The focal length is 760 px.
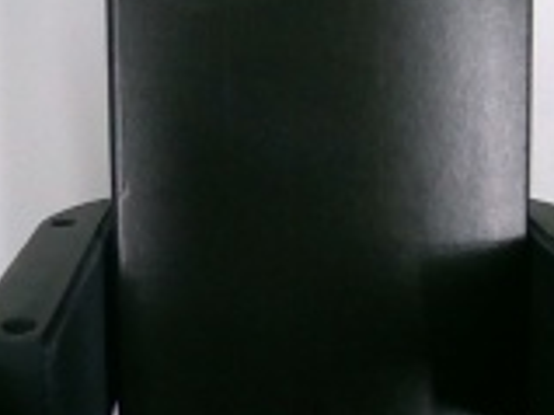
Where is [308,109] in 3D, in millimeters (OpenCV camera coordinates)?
(3, -9, 71)

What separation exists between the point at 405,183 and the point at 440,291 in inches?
0.44

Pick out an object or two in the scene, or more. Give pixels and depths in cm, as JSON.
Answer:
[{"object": "black box", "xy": [318, 186], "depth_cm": 7.2}]

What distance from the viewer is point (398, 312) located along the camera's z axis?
0.074m

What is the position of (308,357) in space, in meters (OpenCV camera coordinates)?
(0.003, 0.014, 0.073)

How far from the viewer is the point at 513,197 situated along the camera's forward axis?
0.075m

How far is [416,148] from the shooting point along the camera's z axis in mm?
73

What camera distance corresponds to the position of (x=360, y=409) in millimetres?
73

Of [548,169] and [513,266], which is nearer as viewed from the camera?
[513,266]

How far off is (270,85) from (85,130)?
7.4 centimetres

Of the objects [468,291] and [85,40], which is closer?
[468,291]

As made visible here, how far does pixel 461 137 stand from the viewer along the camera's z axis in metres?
0.074

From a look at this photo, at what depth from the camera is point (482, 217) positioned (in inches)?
2.94

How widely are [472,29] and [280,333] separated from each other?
0.034 metres

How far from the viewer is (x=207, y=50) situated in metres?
0.071

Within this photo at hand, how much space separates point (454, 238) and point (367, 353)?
0.046ft

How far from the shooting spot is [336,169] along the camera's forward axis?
72 millimetres
